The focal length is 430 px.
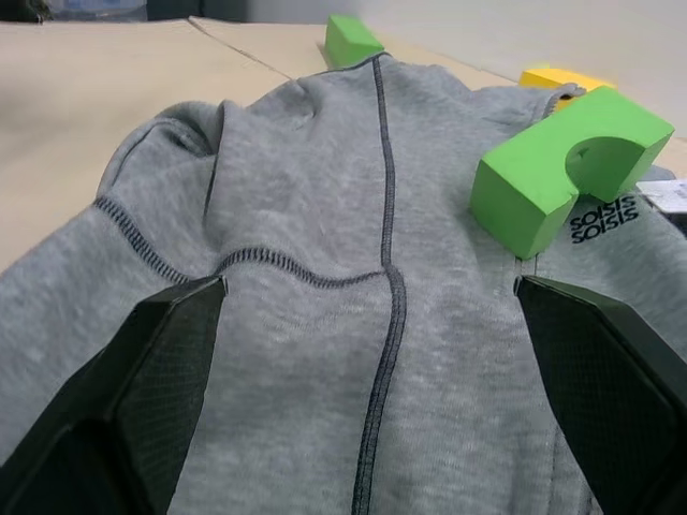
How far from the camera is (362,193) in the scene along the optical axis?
0.23 metres

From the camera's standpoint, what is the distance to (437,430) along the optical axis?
12.8cm

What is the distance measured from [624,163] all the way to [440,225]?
10.2 cm

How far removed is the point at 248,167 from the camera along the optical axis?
17.8cm

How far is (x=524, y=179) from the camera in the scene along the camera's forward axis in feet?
0.65

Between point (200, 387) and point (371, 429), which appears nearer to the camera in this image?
point (200, 387)

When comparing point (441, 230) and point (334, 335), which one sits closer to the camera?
point (334, 335)

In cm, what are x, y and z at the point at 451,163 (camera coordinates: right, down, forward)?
(6.9, -5.7, 25.8)

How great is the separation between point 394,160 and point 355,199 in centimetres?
4.9

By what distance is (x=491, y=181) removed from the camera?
0.683ft

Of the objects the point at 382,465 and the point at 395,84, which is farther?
the point at 395,84

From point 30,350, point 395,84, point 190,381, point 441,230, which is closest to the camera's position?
point 190,381

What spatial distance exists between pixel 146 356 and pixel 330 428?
0.08m

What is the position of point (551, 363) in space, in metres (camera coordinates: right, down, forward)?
(0.044, 0.022, 0.087)

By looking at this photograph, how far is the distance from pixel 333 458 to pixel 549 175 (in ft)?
0.53

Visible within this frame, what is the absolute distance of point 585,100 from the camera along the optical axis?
0.23 meters

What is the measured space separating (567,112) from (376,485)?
20.6cm

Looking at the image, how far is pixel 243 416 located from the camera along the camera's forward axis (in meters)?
0.13

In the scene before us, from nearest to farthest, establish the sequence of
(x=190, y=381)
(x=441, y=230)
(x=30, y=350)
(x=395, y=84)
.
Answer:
1. (x=190, y=381)
2. (x=30, y=350)
3. (x=441, y=230)
4. (x=395, y=84)

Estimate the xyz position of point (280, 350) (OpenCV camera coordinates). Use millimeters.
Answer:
(-18, 29, 134)

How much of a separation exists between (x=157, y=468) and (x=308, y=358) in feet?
0.23

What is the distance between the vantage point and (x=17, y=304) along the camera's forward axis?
4.89 inches

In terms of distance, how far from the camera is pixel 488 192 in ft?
0.70
